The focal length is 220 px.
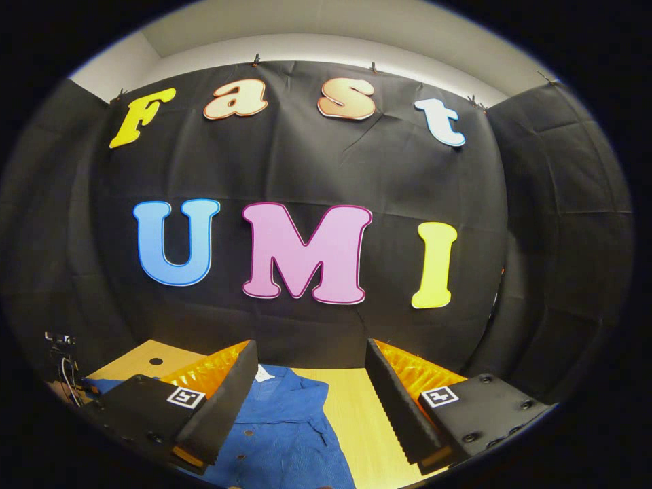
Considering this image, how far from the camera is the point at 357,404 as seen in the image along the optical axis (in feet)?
1.622

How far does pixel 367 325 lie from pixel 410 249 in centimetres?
31.4

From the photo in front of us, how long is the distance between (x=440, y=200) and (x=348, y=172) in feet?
1.116

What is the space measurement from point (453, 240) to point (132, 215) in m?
1.164

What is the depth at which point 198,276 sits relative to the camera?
0.607 m

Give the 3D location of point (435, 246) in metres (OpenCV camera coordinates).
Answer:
(0.370, 0.004, 0.660)

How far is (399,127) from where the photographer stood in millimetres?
653

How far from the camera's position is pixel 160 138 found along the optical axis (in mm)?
531

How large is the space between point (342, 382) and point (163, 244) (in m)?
0.836

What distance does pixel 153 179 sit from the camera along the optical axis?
21.62 inches

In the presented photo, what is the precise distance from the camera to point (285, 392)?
52.5cm

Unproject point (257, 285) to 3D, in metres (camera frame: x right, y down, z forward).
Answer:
(-0.209, 0.142, 0.625)

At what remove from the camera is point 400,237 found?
25.60 inches

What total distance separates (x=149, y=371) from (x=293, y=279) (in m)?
0.675

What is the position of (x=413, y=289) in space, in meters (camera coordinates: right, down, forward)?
(0.291, 0.166, 0.660)

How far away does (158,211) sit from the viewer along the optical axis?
565 mm

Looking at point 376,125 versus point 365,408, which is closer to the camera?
point 365,408

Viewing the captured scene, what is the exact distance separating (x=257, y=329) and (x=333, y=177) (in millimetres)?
612

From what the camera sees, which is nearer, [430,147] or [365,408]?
[365,408]

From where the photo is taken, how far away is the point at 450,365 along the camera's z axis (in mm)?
710
